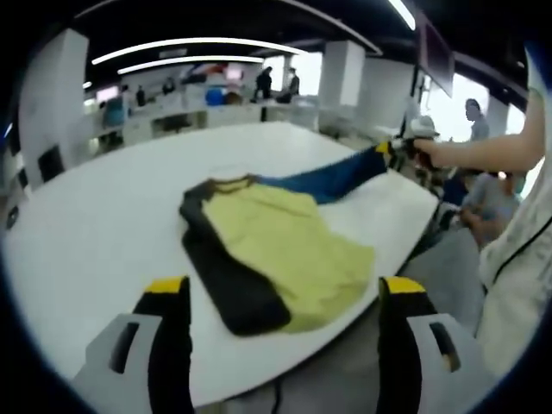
1. Which has the larger distance to the camera, point (x=240, y=108) or point (x=352, y=332)?
point (x=240, y=108)
2. Between point (x=193, y=107) and point (x=278, y=44), which is nearer the lens?
point (x=193, y=107)
3. How far into the scene is point (x=303, y=193), counting from the camera?
roughly 0.50 m
4. Estimate, in the real 3D scene, the distance from point (x=347, y=256) to point (x=352, y=332).
roughly 0.15 m
5. At what distance from the camera does point (x=347, y=256) appear?
roughly 0.33 m
